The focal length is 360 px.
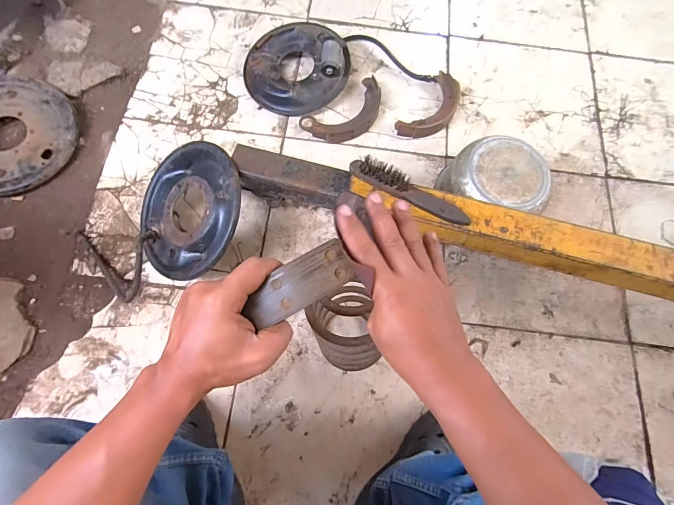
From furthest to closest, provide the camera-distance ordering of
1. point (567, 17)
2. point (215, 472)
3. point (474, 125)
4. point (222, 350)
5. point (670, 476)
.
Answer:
point (567, 17), point (474, 125), point (670, 476), point (215, 472), point (222, 350)

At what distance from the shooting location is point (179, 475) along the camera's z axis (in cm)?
50.1

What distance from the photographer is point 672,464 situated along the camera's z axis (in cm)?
67.5

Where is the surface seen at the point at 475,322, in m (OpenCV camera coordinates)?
(0.295, 0.148, 0.757)

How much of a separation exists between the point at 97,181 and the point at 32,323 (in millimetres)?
332

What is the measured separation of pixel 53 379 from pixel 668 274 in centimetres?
114.2

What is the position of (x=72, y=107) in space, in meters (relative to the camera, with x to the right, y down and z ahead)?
(-0.637, -0.350, 0.859)

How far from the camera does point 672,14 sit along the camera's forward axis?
3.325 feet

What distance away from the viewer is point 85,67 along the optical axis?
892 mm

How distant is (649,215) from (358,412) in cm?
80.5

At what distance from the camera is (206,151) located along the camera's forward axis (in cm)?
70.1

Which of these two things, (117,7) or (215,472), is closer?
(215,472)

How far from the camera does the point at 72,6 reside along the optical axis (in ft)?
3.17

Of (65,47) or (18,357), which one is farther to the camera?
(65,47)

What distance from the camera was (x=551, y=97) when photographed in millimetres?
934

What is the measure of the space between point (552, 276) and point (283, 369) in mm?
617

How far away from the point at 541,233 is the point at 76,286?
92.9cm

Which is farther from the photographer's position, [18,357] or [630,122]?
[630,122]

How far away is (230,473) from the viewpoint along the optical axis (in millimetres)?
576

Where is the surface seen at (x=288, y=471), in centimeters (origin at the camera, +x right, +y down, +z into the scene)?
(-8.9, 40.0, 65.2)

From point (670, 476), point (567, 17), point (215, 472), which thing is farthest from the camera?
point (567, 17)

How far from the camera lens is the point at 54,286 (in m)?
0.75

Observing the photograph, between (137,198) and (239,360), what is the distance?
70.1 cm
